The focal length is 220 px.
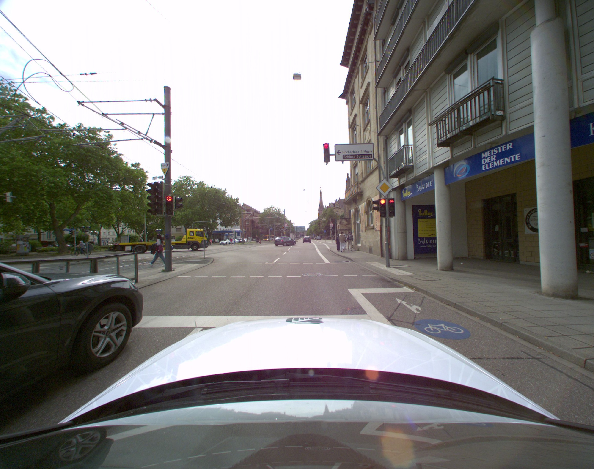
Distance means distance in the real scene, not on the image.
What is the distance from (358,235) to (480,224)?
1044cm

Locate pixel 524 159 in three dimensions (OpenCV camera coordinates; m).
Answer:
(5.68, -1.86, 5.65)

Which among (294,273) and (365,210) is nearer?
(294,273)

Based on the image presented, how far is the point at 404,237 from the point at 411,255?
1.12 metres

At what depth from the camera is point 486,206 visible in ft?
36.3

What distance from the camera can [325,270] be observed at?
30.6 ft

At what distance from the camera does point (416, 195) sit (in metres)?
12.2

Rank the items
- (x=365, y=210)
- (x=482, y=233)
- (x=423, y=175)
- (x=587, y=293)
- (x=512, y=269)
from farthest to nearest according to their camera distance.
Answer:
(x=365, y=210), (x=482, y=233), (x=423, y=175), (x=512, y=269), (x=587, y=293)

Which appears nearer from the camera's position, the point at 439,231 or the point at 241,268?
the point at 439,231

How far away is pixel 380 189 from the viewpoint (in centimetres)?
1005

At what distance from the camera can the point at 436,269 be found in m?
8.52

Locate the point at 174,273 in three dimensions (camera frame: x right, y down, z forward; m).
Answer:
(-5.11, 1.59, 9.00)

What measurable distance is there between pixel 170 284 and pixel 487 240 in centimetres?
1404

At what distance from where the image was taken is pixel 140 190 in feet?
124

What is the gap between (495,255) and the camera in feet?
35.6

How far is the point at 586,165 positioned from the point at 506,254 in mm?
4596

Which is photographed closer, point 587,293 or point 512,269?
point 587,293

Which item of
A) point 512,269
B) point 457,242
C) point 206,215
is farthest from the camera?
point 206,215

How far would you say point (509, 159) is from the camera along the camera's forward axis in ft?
19.6

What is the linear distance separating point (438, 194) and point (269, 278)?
23.0 ft

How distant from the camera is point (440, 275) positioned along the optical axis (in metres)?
7.24

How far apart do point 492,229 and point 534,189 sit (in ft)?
24.4

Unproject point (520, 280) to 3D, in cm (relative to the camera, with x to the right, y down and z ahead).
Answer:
(613, 130, 620)
